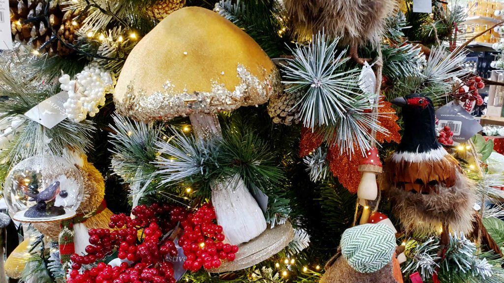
What's the z-distance of the small red toadstool ornament at pixel (369, 175) from the camera? (in meters) Round it.
about 0.53 m
What's the z-distance of the glass snow globe ornament at pixel (43, 189) from the camera? (in meters) Round it.
about 0.59 m
What's the z-distance of the feathered bird ornament at pixel (426, 175) from the camera? (in meters) Round it.
about 0.56 m
What's the z-distance of the white berry cluster ornament at pixel (86, 92) from the camera? (in meters) Round it.
about 0.57 m
What's the z-distance of the point at (119, 124) from the camera? (in meters) Round it.
about 0.60 m
What's the z-distance of the large gold velvet mushroom ornament at pixel (201, 92) from the camera? (in meters) Round it.
about 0.46 m
Quick one: depth of the point at (275, 142)? (in meters) Round it.
about 0.67 m
